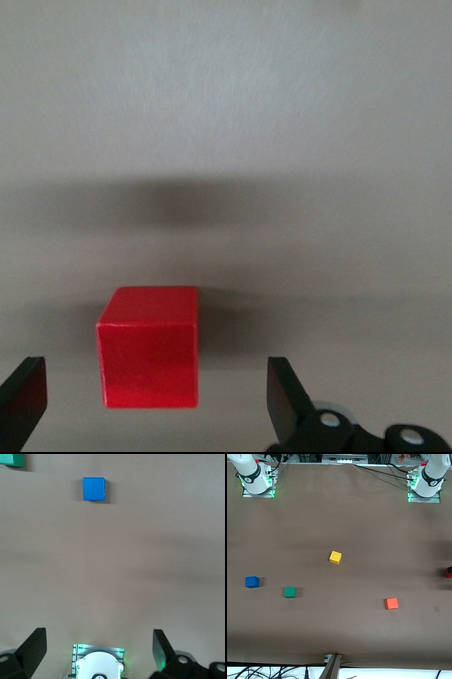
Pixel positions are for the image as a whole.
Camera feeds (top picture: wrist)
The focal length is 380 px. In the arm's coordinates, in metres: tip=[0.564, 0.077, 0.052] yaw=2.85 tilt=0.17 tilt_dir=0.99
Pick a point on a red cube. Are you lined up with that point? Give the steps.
Red cube: pixel (147, 348)
Going straight down, the gripper lands at: (160, 352)
Gap right in the image ≈ -0.006 m
Gap up in the image ≈ 0.002 m
Image right, in the arm's axes = (cos(yaw), sin(yaw)) = (cos(2.85), sin(2.85)) = (-0.958, 0.287)
Image up, in the arm's axes = (-sin(yaw), cos(yaw)) = (-0.287, -0.958)
Move = gap right × image right + gap up × image up = -0.006 × (-0.958, 0.287) + 0.002 × (-0.287, -0.958) = (0.005, -0.004) m
Target = tip + move = (0.564, 0.077) + (0.005, -0.004) = (0.569, 0.073) m
Length of the move = √(0.005² + (-0.004)²) = 0.006 m
Lined up (within 0.02 m)? 0.006 < 0.02, so yes
